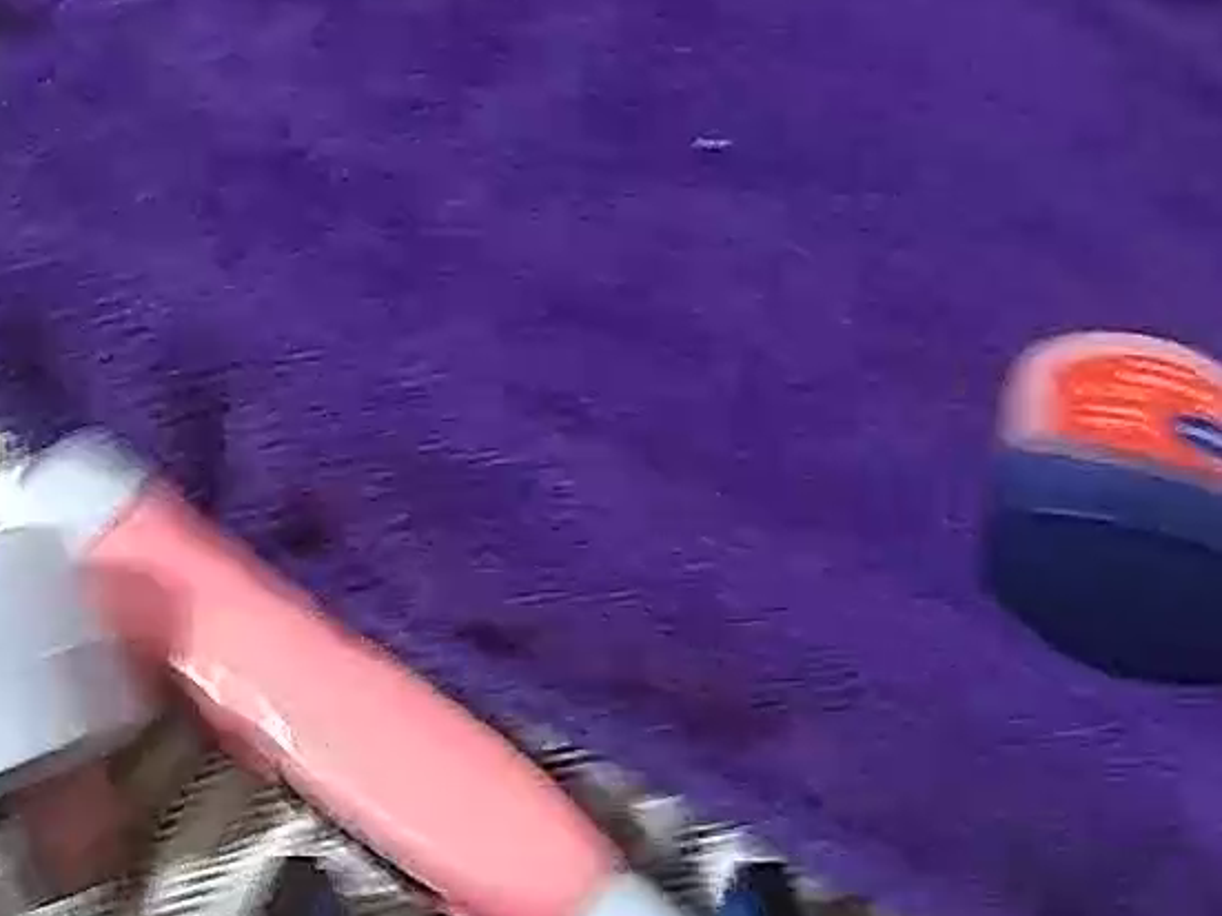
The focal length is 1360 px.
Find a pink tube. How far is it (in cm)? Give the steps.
Location: (287, 693)
Edge pixels: (310, 799), (409, 671)
Size in pixels = sqrt((409 - 310)^2 + (799 - 671)^2) = 162 px
Actual size: about 1.5 cm
Distance from the camera = focal length * actual size / size in pixels = 1360 * 1.5 / 162 = 12.6 cm
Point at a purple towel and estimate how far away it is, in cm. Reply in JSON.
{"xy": [571, 202], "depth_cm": 18.2}
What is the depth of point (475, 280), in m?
0.173
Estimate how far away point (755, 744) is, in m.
0.116
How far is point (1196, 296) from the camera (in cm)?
17.4
